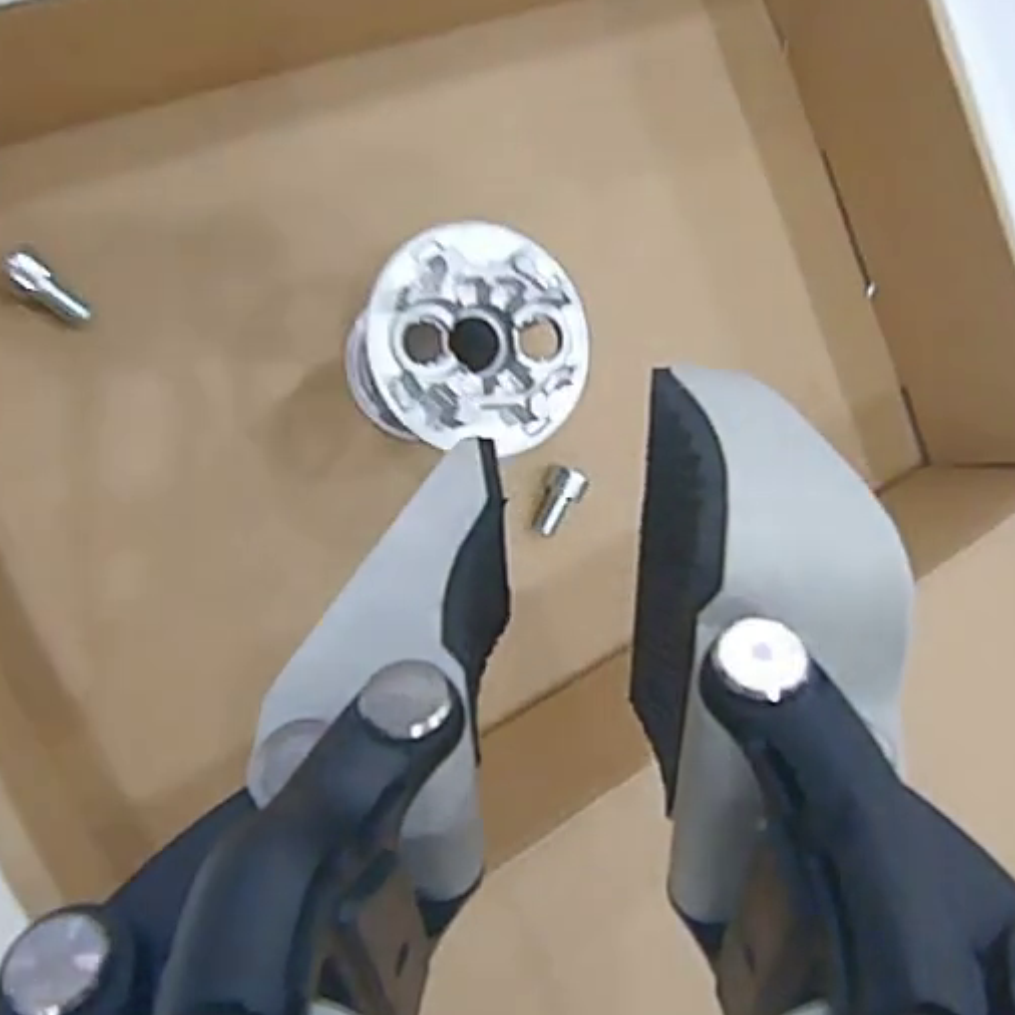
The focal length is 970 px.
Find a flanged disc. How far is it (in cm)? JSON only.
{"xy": [462, 342], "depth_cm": 23.9}
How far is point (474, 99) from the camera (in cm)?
29.3
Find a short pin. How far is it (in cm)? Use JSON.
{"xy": [558, 498], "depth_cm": 30.0}
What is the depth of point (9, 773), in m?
0.189
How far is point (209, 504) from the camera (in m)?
0.257
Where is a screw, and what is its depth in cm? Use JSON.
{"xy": [43, 291], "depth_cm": 23.4}
